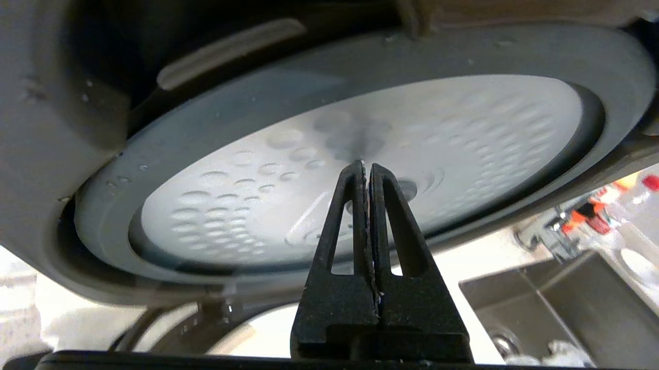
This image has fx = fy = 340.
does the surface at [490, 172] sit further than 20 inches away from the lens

No.

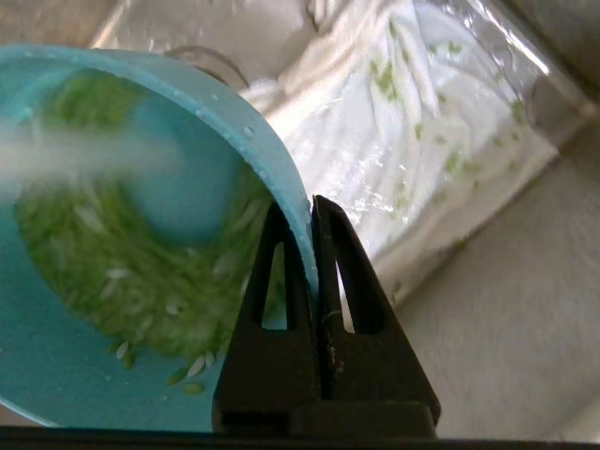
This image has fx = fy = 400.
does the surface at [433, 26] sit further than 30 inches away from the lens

No.

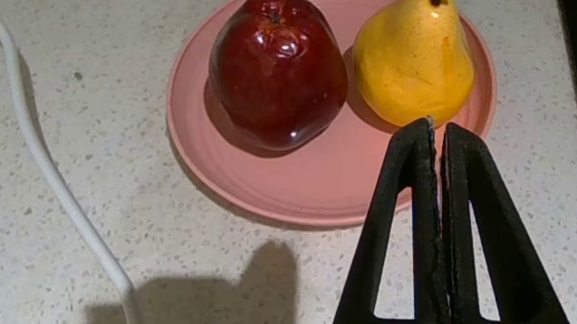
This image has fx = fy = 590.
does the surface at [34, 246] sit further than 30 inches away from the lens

No.

